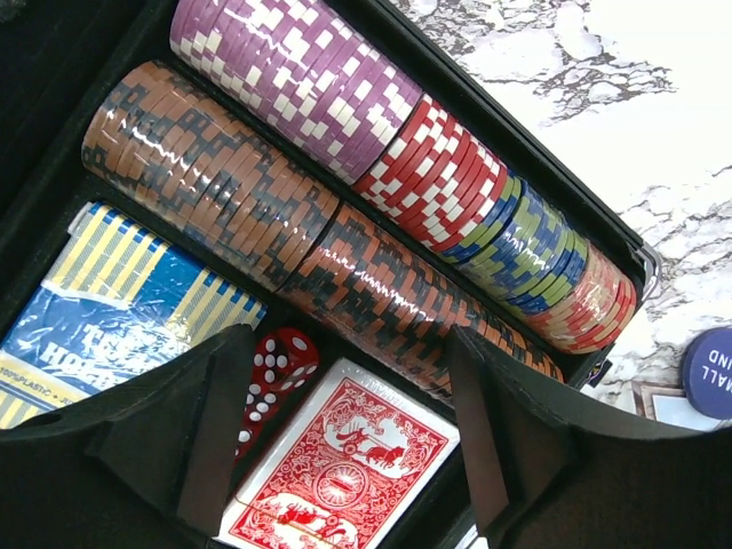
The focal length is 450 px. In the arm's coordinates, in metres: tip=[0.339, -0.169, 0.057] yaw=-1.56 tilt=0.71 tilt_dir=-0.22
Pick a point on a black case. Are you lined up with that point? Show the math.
Black case: at (60, 188)
Spot straight below the gripper: (349, 336)
Offset right in the picture ≈ -0.084 m
Offset up in the picture ≈ 0.049 m
Picture right, in the arm's axes = (cos(yaw), sin(yaw)) = (cos(-1.56), sin(-1.56)) = (0.011, -1.000)
Picture up, in the arm's axes = (-sin(yaw), cos(yaw)) = (1.000, 0.011)
Move = offset right × picture right + offset up × picture up = -0.084 × (0.011, -1.000) + 0.049 × (1.000, 0.011) = (0.048, 0.085) m
Goal = tip + move = (0.339, -0.169) + (0.048, 0.085) = (0.387, -0.084) m
Length of the move = √(0.048² + 0.085²) = 0.098 m
Lined up (within 0.02 m)? 0.098 ≥ 0.02, so no
